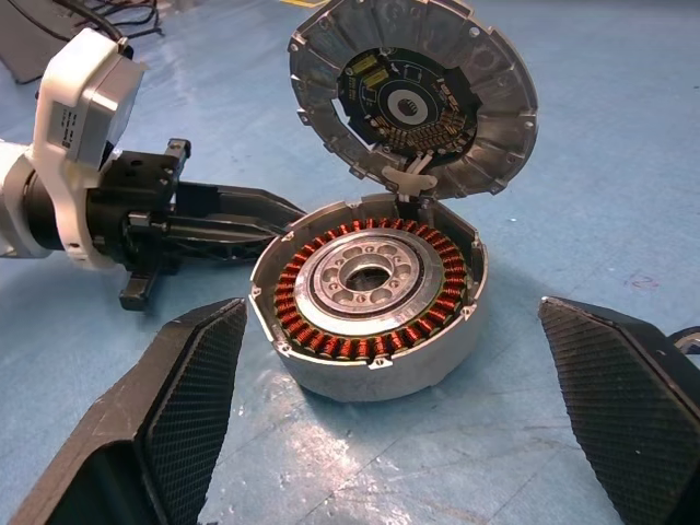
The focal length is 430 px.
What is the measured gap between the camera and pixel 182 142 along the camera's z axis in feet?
0.812

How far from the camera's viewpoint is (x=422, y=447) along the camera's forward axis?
15.0cm

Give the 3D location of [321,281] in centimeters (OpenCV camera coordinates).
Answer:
(-1.0, 0.8, 17.7)

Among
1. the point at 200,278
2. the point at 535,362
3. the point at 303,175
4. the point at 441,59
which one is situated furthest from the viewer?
the point at 303,175

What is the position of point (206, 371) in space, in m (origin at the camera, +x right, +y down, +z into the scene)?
(-0.025, 0.020, 0.077)

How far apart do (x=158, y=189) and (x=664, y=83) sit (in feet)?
1.073

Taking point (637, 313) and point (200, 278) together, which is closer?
point (637, 313)

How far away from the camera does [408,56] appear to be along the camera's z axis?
140mm

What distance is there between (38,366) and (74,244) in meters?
0.066

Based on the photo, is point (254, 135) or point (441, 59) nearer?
point (441, 59)

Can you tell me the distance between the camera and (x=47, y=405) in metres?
0.197

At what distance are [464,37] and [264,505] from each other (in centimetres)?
16.2

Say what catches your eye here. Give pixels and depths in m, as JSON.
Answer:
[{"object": "lid", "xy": [413, 93], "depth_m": 0.153}, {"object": "motor housing", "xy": [372, 302], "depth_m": 0.164}]

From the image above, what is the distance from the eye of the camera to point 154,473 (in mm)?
60

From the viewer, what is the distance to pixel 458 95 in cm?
14.5

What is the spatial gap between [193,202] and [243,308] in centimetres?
16.2

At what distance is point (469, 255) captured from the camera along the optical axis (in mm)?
173

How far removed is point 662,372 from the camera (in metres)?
0.065
